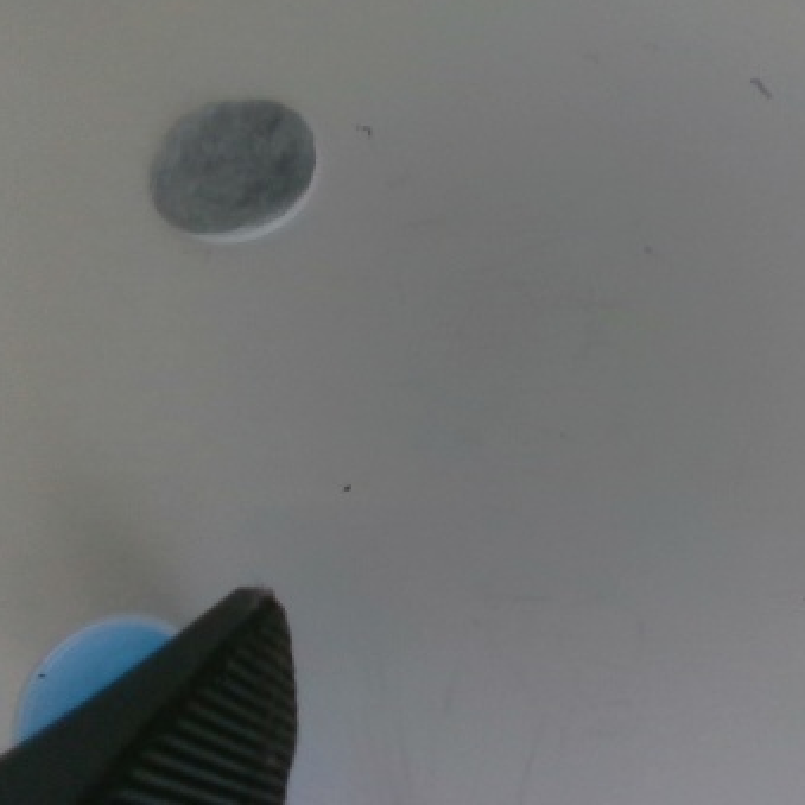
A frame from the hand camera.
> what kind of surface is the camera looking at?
A plain, light grey flat surface with a few small specks and faint scuffs.
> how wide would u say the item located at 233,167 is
about 0.092 m
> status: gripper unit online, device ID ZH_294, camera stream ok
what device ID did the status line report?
ZH_294
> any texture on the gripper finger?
Yes, it has a row of parallel ridges along one side.
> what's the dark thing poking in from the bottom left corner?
It looks like a finger of the gripper the camera is mounted on.
